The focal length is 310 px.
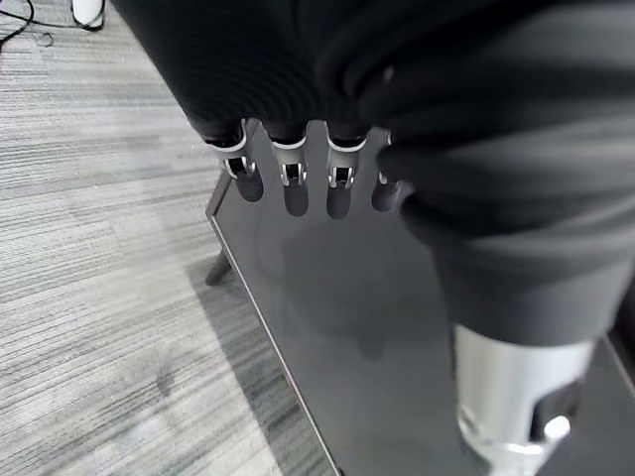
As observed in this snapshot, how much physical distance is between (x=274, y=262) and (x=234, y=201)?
10.5 cm

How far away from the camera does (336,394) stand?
35.1 centimetres

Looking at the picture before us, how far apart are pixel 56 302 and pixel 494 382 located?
0.614 m

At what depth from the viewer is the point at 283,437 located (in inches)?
22.30

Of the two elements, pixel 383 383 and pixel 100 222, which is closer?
pixel 383 383

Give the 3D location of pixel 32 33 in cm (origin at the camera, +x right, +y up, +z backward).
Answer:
(-59.7, 45.8, -62.1)

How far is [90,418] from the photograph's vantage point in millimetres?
451

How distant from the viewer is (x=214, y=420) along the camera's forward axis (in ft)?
1.713

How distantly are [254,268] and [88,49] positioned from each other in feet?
2.204

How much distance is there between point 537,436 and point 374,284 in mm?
182

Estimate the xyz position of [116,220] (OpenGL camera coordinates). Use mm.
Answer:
(-378, 65, -568)

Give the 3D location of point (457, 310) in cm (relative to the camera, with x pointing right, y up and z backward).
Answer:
(2.8, -1.2, -6.6)

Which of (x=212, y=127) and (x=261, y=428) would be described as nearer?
(x=212, y=127)

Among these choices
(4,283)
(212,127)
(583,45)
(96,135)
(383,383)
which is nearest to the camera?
(583,45)

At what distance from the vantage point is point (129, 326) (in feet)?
1.680

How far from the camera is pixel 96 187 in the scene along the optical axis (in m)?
0.575

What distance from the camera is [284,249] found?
1.122ft

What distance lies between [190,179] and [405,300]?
0.596 meters

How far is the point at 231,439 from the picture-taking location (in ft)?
1.723

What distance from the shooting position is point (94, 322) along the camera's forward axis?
492mm

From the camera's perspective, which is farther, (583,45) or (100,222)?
(100,222)

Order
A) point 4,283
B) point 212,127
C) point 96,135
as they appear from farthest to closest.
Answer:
point 96,135 → point 4,283 → point 212,127

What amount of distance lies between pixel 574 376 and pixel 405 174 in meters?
0.053
